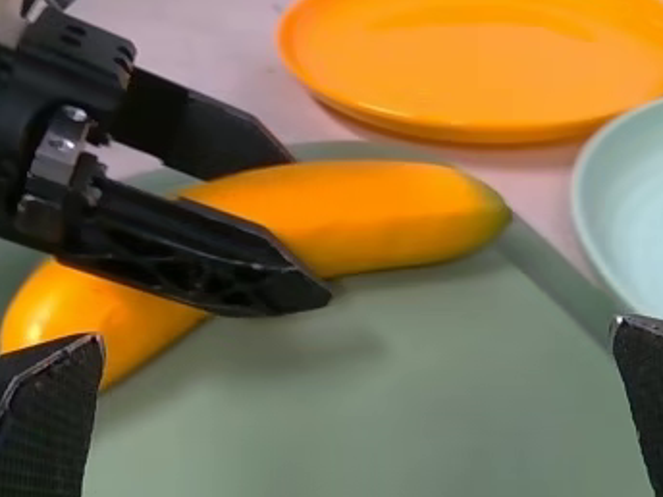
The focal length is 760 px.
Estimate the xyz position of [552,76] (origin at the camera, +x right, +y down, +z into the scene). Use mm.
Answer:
(105, -82, 378)

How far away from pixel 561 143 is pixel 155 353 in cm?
19.2

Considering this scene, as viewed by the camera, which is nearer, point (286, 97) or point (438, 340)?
point (438, 340)

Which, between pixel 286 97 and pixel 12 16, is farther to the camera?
pixel 286 97

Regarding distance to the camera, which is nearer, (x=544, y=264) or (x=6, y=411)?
(x=6, y=411)

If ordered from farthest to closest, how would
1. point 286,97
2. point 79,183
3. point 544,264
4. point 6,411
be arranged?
point 286,97 → point 544,264 → point 79,183 → point 6,411

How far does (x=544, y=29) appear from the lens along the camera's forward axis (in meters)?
0.420

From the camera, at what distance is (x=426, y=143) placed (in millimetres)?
333

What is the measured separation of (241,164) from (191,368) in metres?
0.088

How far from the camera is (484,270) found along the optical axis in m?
0.260

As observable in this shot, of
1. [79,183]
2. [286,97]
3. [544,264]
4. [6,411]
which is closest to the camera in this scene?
[6,411]

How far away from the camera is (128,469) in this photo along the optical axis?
7.97 inches

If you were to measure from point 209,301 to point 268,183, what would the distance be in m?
0.048

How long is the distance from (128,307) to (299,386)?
0.057 metres

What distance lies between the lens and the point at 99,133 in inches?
8.03

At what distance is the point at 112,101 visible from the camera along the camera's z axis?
19.9 centimetres

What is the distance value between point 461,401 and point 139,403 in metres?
0.094

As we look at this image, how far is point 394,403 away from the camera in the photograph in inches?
8.58

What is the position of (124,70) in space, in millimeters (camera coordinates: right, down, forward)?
(-58, -50, 213)

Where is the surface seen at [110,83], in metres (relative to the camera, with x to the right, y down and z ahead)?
(-0.058, -0.043, 0.200)

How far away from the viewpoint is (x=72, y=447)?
0.283ft

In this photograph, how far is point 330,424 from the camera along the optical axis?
0.212 meters

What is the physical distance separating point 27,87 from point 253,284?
0.258ft
